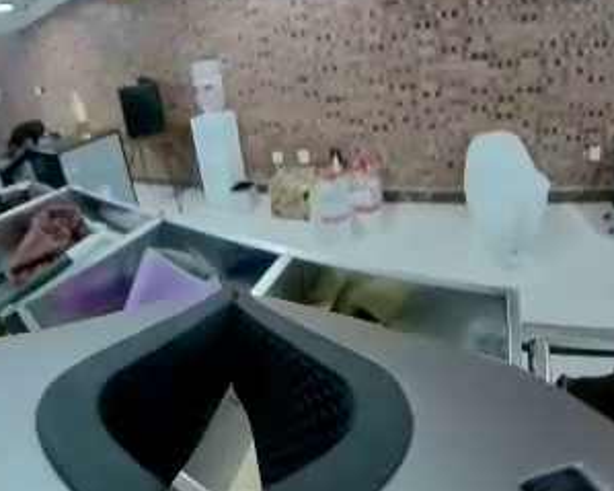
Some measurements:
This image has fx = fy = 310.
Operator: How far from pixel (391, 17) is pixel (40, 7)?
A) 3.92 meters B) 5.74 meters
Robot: B
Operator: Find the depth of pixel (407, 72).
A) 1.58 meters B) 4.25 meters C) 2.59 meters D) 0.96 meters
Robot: C
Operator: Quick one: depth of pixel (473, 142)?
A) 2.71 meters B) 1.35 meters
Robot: A
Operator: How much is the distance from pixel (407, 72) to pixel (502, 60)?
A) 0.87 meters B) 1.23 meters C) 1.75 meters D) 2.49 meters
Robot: A
